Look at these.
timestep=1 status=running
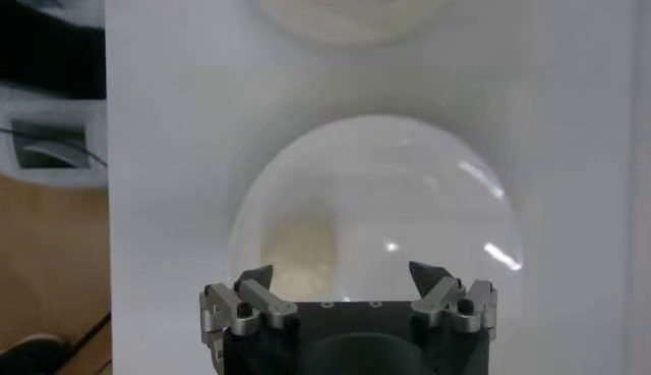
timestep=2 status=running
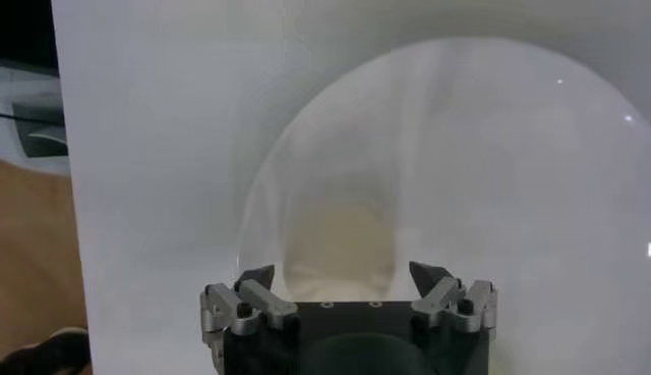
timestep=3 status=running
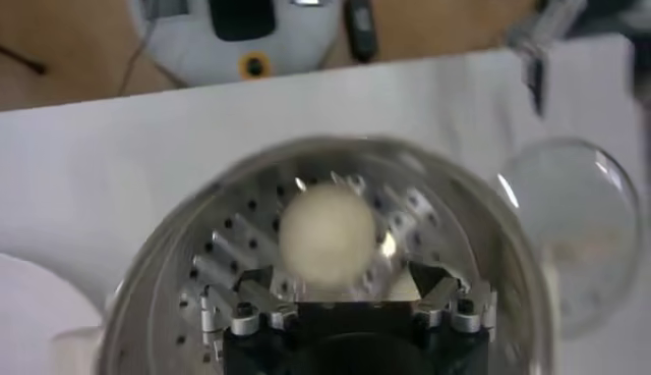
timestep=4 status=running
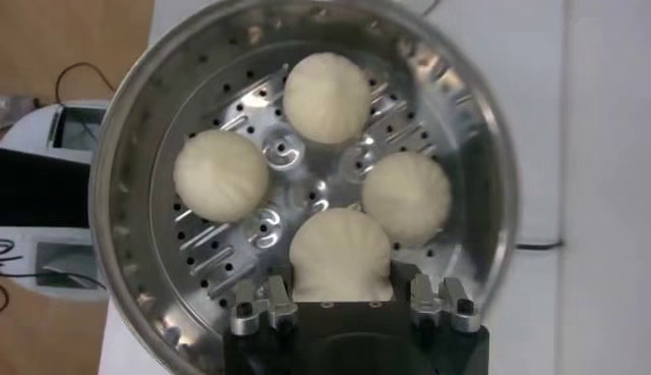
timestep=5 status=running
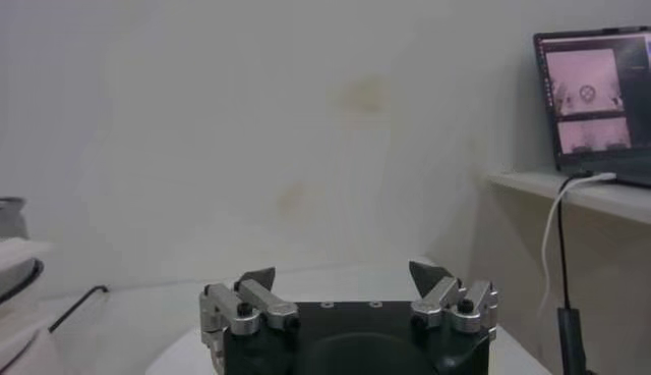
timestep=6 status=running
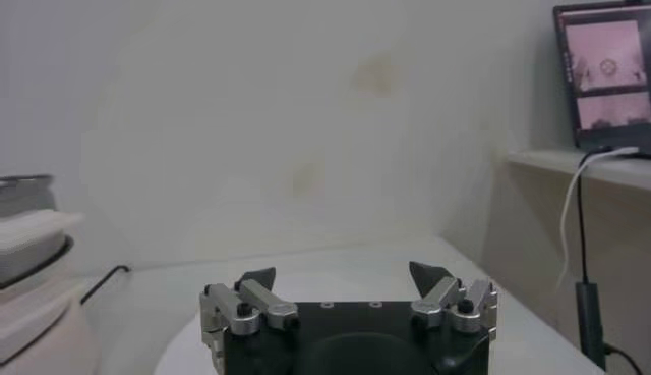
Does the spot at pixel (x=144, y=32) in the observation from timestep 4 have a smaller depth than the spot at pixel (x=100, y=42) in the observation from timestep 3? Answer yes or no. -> no
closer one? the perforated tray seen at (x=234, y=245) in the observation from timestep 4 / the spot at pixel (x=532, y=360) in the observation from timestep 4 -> perforated tray seen at (x=234, y=245) in the observation from timestep 4
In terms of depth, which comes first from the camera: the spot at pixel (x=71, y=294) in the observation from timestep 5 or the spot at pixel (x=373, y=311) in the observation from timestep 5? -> spot at pixel (x=373, y=311) in the observation from timestep 5
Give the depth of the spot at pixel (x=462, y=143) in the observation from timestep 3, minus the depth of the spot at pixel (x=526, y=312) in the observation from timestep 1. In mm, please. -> 75
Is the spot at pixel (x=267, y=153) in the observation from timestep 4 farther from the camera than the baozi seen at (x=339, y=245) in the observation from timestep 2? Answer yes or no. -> yes
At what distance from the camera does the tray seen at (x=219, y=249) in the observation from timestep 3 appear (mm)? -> 257
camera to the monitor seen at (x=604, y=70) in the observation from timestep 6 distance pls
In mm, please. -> 582
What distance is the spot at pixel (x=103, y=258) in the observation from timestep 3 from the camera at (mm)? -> 374
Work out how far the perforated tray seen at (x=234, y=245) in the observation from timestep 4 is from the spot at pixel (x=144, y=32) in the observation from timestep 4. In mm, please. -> 1268
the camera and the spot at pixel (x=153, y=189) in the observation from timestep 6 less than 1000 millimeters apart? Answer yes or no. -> yes
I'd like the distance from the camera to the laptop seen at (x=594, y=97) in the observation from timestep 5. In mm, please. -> 599
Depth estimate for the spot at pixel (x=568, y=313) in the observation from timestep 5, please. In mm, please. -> 441
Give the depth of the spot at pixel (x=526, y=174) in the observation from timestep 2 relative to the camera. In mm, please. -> 237
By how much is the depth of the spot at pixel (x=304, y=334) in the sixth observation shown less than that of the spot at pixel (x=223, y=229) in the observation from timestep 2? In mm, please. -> 106
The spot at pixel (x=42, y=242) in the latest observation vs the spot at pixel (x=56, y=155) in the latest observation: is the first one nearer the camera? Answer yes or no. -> yes
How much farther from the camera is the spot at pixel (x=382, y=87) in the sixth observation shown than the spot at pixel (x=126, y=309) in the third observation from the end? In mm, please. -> 399
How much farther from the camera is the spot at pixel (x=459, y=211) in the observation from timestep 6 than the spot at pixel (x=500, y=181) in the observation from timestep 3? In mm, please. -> 196
